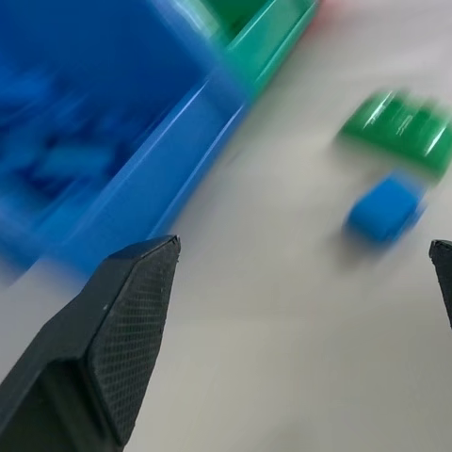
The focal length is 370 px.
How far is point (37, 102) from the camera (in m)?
0.219
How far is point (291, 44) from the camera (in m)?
0.242
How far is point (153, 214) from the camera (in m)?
0.154
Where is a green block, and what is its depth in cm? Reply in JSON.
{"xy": [417, 132], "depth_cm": 19.8}
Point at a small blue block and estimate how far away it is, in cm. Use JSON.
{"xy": [388, 209], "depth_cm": 16.7}
